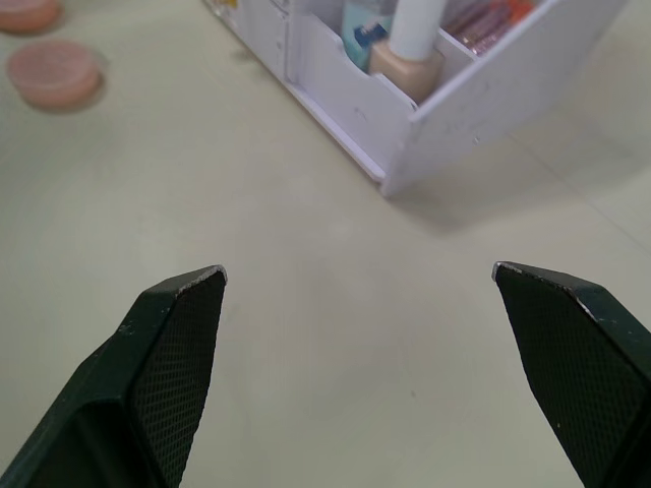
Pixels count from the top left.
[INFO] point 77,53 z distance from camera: 277 millimeters.
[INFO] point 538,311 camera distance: 82 millimeters.
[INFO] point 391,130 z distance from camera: 226 millimeters.
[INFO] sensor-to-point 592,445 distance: 66 millimeters.
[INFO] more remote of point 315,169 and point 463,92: Point 315,169.
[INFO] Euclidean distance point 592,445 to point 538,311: 25 millimeters.
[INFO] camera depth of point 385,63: 222 millimeters.
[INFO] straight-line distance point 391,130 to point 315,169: 60 millimeters.
